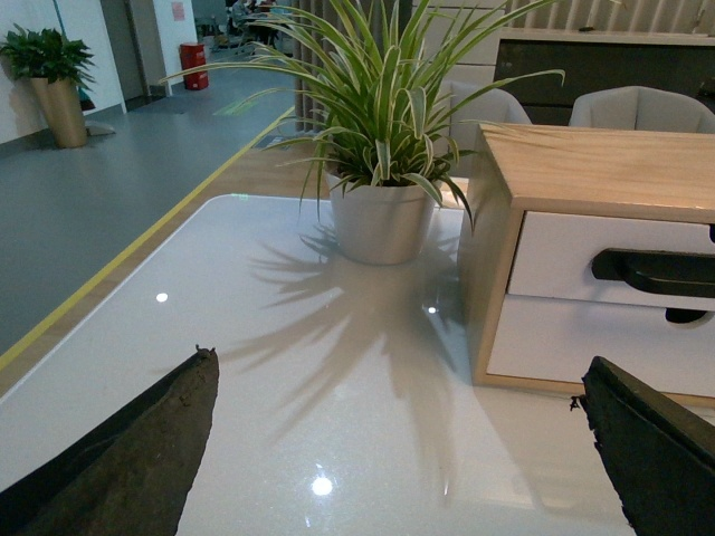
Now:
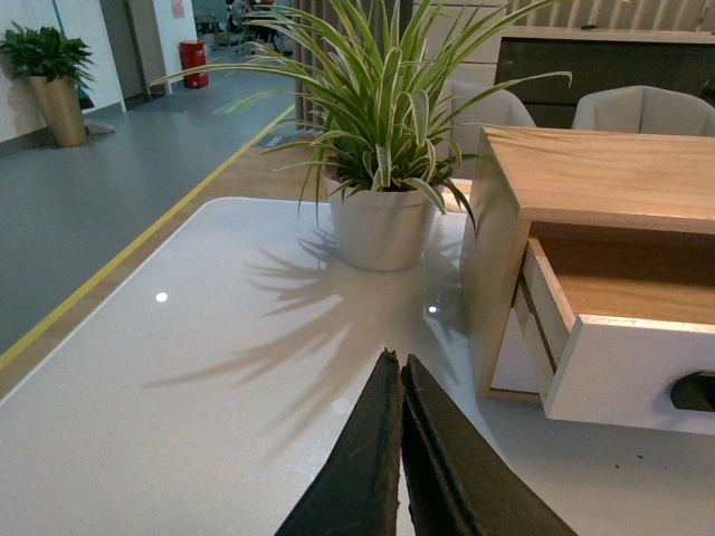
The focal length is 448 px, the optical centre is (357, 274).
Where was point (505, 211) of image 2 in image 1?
[500, 204]
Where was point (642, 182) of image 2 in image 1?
[631, 174]
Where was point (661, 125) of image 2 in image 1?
[656, 125]
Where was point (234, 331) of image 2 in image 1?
[237, 321]
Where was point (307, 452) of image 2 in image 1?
[310, 434]
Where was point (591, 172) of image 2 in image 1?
[582, 165]
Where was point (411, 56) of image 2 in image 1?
[410, 54]
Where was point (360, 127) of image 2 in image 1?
[360, 124]
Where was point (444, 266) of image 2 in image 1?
[442, 260]
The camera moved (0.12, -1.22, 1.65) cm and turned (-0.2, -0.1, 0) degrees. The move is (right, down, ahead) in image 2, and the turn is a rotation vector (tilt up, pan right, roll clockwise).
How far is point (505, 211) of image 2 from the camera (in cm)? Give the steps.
In image 1: (500, 204)
Lens distortion: small
Without the rotation = (500, 204) rotated by (0.2, 0.1, 0) degrees = (501, 202)
Disparity in y = 202 - 211 = -9 px, too small to triangulate
Depth by eye ≈ 38.3 cm
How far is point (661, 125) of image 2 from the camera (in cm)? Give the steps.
In image 1: (656, 125)
Lens distortion: small
Without the rotation = (656, 125) rotated by (0.2, 0.1, 0) degrees = (657, 123)
Disparity in x = 657 - 661 = -4 px, too small to triangulate
Depth by eye ≈ 116.5 cm
